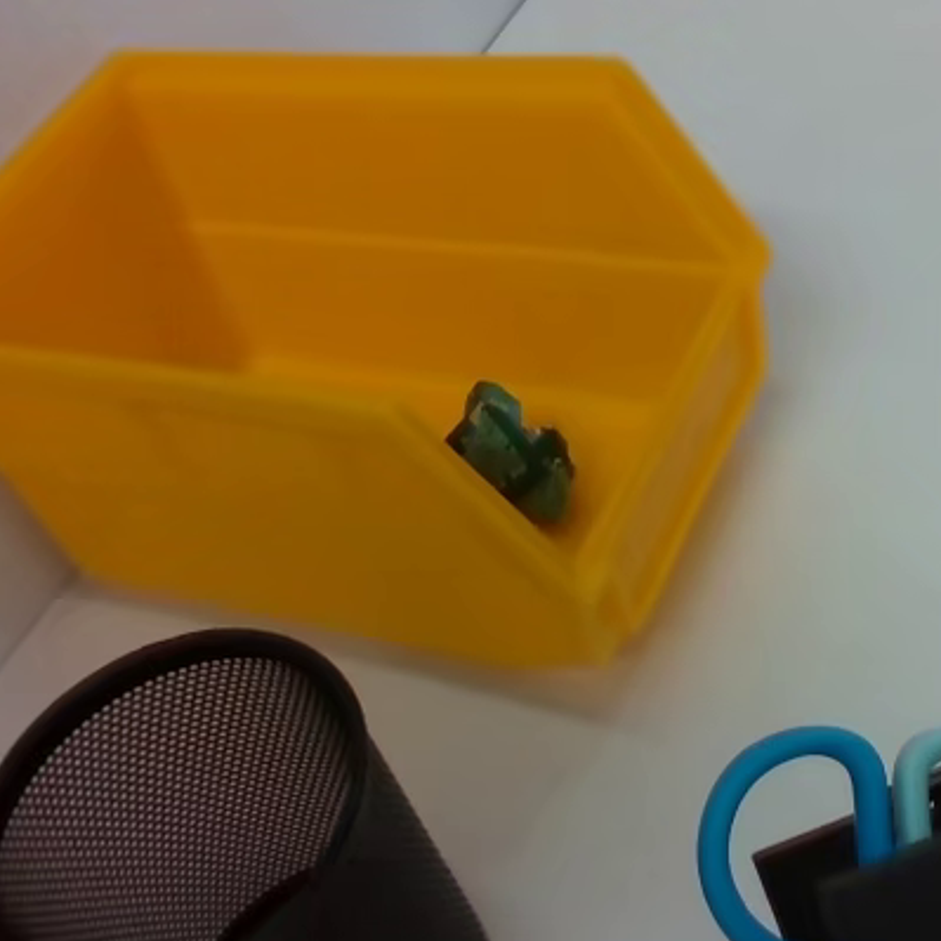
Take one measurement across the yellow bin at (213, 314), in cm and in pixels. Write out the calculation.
Actual span ≈ 16.3 cm
Edge pixels: (301, 621), (308, 57)
Span in pixels = √((308 - 301)² + (621 - 57)²) = 564 px
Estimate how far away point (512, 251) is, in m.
0.431
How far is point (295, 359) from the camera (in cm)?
51.0
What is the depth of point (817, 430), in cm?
44.0
